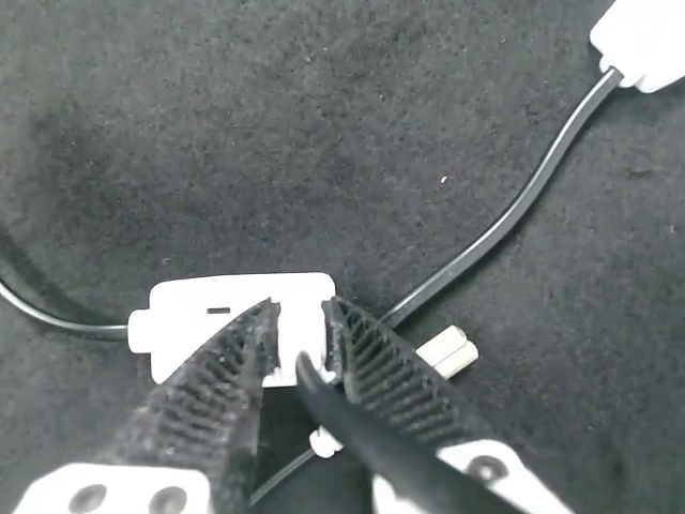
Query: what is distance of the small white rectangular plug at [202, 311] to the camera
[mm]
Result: 127
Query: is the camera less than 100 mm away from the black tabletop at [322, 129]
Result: no
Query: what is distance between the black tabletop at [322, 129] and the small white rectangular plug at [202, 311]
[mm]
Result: 63
